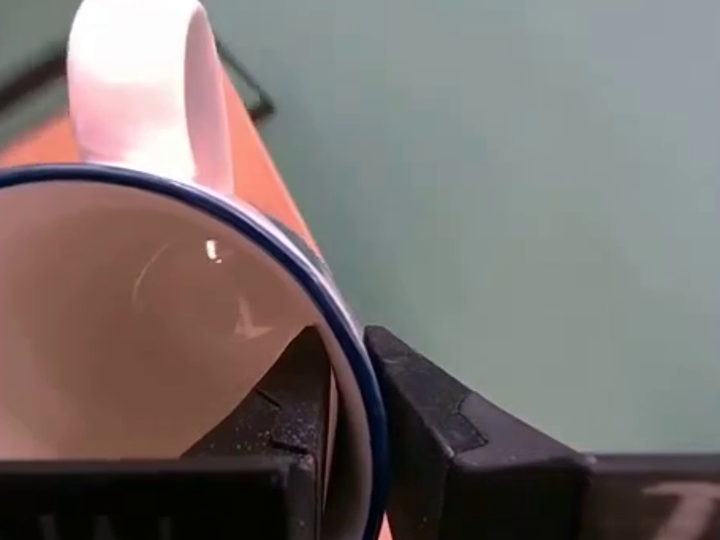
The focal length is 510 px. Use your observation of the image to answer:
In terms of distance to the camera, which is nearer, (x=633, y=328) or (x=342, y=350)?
(x=342, y=350)

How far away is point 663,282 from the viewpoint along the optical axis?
35.4cm

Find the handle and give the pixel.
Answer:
(146,79)

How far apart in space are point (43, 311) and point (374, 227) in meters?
0.261

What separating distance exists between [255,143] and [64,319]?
0.375ft

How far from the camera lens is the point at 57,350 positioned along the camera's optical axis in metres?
0.110

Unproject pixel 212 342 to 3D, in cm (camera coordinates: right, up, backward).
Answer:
(-3.8, -1.9, -12.9)

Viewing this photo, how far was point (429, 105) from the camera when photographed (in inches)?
13.32

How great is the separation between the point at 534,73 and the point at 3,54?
359 millimetres

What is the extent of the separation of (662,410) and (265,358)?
0.336 m

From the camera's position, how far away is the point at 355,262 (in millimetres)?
355

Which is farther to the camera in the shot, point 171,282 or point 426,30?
point 426,30

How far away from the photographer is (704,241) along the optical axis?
35.0 centimetres

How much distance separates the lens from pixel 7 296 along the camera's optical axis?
0.096 m

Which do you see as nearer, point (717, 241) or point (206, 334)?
point (206, 334)

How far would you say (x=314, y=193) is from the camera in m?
0.348

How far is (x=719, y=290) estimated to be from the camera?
0.354 meters

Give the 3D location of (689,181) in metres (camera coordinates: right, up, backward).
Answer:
(0.206, 0.056, -0.344)
